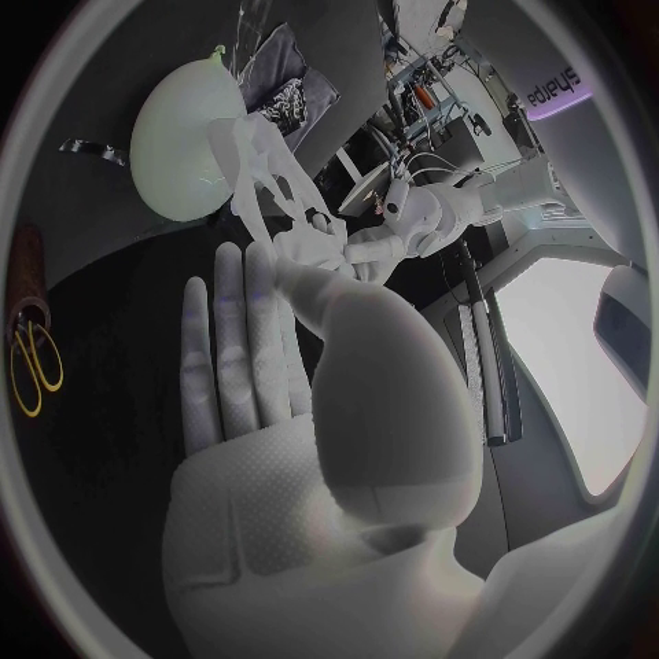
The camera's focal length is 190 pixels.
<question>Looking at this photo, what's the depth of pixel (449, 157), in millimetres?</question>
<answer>~918 mm</answer>
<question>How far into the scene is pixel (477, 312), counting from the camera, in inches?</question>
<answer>~18.2 in</answer>
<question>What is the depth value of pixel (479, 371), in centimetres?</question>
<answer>~40.2 cm</answer>
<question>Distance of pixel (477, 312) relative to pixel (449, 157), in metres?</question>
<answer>~1.124 m</answer>
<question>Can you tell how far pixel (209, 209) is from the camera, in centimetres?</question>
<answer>~20.7 cm</answer>
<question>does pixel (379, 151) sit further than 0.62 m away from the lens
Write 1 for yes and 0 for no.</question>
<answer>1</answer>
